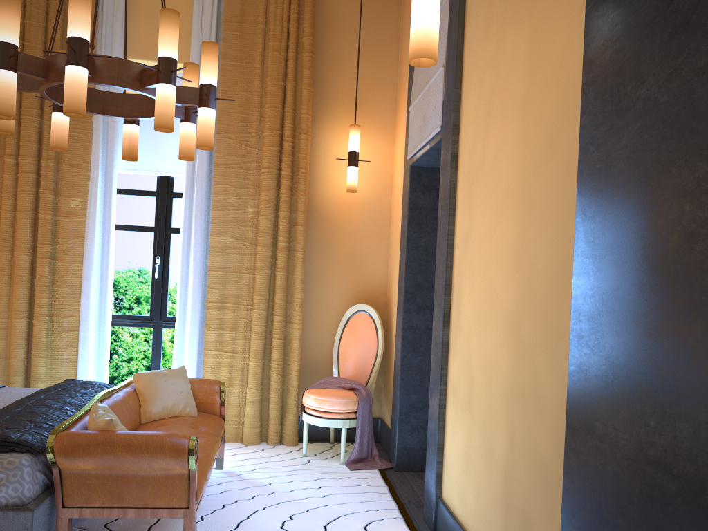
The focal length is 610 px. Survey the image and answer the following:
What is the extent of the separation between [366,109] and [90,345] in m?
2.89

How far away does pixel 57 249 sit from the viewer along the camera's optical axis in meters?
4.67

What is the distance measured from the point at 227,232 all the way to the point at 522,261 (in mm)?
2994

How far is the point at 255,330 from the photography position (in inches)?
188

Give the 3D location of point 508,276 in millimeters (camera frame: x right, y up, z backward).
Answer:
(622, 6, -2468)

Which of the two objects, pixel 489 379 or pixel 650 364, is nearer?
pixel 650 364

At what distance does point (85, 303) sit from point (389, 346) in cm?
238

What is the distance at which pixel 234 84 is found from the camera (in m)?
4.83

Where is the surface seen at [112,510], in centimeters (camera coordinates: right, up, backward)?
(-104, -100, -264)

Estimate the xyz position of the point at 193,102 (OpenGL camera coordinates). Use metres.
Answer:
(-0.81, 0.88, -3.08)

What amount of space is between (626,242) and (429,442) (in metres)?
2.38

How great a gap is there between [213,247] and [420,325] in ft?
5.72

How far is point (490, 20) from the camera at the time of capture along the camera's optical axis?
2855 millimetres

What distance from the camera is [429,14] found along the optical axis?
5.91 ft

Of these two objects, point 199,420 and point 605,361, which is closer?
point 605,361

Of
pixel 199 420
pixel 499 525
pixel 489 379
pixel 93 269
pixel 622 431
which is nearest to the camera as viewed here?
pixel 622 431

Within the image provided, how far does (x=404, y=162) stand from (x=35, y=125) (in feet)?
9.11

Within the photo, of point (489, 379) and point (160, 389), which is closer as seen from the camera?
point (489, 379)

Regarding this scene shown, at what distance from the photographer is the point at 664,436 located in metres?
1.09

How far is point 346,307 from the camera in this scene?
509cm

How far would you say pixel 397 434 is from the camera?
4316 mm

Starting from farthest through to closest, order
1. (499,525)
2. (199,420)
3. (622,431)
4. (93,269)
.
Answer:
(93,269), (199,420), (499,525), (622,431)

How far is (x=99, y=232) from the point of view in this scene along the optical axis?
4743mm
